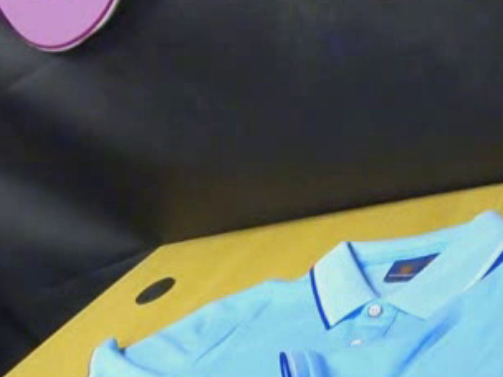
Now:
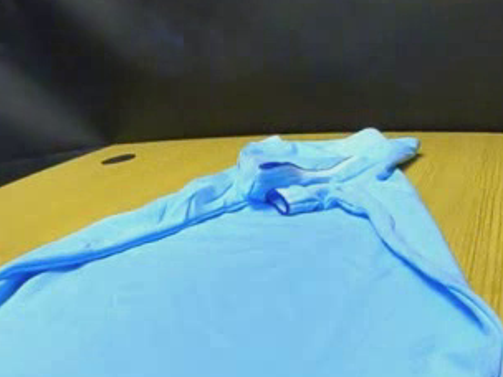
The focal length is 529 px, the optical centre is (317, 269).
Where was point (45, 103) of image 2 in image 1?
[69, 212]
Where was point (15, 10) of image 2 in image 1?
out of view
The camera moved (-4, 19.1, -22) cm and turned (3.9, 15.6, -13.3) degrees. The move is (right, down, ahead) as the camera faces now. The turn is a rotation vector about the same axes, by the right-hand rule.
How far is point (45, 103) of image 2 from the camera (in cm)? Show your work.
Match in image 1: (69, 212)
Lens distortion: too large to triangulate
Depth by eye ≈ 83.9 cm
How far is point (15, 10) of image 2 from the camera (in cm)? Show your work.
Match in image 1: out of view, so can't triangulate
Depth by eye ≈ 75.3 cm
